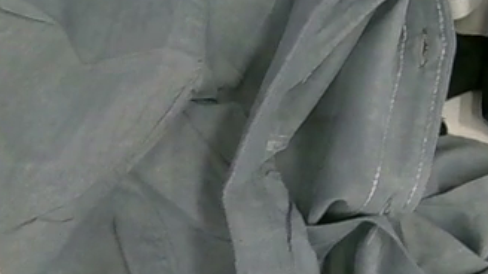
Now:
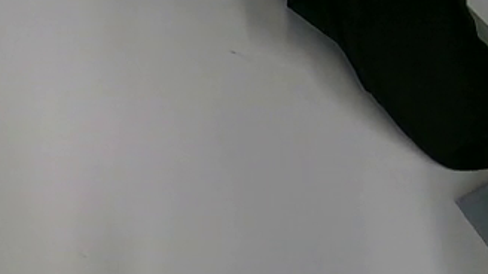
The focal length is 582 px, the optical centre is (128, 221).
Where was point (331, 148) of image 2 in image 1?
hidden
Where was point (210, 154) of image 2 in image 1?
hidden
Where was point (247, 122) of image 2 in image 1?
hidden
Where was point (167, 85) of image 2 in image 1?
hidden
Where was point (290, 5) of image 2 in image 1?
out of view
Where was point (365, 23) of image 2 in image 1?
out of view
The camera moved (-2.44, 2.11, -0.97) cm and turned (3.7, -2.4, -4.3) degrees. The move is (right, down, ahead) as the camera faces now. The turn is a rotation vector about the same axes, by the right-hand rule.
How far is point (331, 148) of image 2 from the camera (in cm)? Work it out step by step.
Match in image 1: hidden, so can't triangulate
Depth: about 41.0 cm
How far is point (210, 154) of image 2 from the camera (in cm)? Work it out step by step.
Match in image 1: hidden, so can't triangulate
Depth: about 40.6 cm
